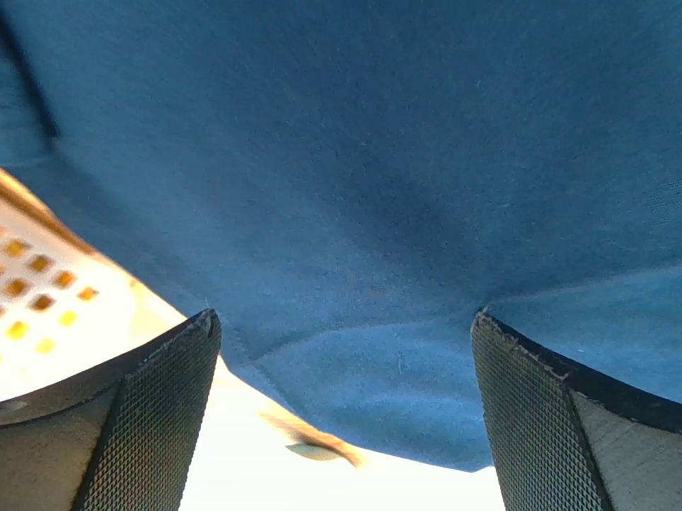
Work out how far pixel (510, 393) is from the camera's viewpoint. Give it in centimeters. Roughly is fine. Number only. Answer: 11
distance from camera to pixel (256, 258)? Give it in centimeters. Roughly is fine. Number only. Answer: 16
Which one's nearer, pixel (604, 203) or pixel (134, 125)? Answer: pixel (604, 203)
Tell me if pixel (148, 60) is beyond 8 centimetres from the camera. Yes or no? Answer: yes
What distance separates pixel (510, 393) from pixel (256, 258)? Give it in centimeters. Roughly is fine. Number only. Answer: 10
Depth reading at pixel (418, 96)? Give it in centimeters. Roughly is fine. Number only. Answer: 10
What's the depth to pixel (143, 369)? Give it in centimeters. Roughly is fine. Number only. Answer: 9
